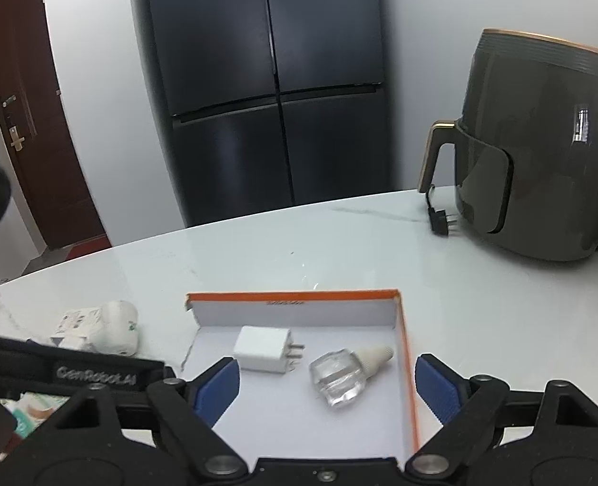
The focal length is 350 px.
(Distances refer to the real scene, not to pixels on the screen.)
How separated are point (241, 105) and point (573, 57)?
110.8cm

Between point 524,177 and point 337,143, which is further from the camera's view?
point 337,143

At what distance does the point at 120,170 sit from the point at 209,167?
13.50 inches

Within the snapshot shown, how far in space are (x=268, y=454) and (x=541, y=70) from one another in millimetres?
458

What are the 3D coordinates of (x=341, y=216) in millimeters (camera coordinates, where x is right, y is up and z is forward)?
(66, 42, 560)

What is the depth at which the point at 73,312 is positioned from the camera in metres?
0.407

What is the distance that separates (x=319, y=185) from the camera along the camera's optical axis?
138.9 cm

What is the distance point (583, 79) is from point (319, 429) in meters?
0.438

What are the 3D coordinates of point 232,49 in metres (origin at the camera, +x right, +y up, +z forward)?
(-0.237, 0.668, 1.083)

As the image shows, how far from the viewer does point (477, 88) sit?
14.98 inches

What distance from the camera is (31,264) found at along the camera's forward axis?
2002 millimetres

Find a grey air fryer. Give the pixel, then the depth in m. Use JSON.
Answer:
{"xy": [544, 153], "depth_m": 0.318}

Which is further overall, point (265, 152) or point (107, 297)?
point (265, 152)

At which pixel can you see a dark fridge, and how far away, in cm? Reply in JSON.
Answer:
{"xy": [272, 86], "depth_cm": 117.5}

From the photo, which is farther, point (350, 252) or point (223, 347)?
point (350, 252)

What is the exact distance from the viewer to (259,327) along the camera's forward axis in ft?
1.109

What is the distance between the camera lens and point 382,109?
125.8 cm

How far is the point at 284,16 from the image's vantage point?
1.049 meters

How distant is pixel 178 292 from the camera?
45.3cm
